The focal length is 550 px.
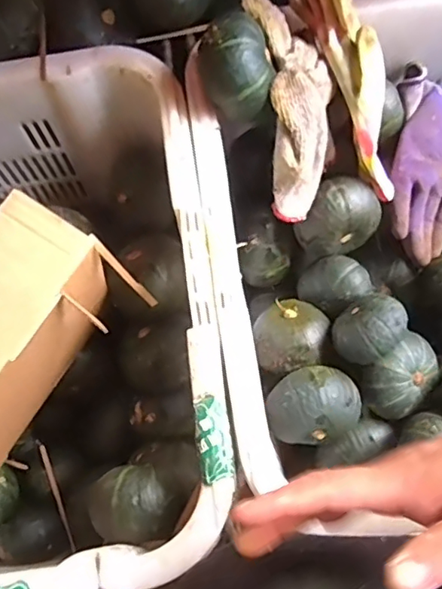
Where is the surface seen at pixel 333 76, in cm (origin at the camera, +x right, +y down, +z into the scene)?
(9.7, -18.4, 49.1)

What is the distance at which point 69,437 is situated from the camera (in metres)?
0.63

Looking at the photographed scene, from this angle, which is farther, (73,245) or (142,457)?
(142,457)

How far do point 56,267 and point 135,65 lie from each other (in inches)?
8.82

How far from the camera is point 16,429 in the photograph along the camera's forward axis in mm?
579

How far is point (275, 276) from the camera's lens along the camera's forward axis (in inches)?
23.46

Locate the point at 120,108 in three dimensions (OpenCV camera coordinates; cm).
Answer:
(-9.9, -18.1, 57.5)

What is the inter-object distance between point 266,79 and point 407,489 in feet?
1.17

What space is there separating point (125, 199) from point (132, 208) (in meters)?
0.02

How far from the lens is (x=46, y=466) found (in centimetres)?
60.8

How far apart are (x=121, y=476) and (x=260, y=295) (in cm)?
27.9

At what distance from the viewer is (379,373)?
0.53 metres

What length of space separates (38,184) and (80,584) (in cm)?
46.1

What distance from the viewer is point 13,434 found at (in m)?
0.58

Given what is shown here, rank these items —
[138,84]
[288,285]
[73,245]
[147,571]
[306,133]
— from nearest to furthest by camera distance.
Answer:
1. [147,571]
2. [73,245]
3. [306,133]
4. [138,84]
5. [288,285]

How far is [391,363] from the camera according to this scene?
20.68 inches

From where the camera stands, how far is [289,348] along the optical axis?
52.9 cm

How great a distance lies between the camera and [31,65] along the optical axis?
53.3cm

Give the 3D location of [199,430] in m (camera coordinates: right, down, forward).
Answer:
(-0.015, 0.099, 0.389)

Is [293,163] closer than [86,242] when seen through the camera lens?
No

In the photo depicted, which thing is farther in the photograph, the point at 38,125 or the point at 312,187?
the point at 38,125

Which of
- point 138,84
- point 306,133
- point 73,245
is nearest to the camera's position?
point 73,245

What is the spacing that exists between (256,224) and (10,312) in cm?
33.1
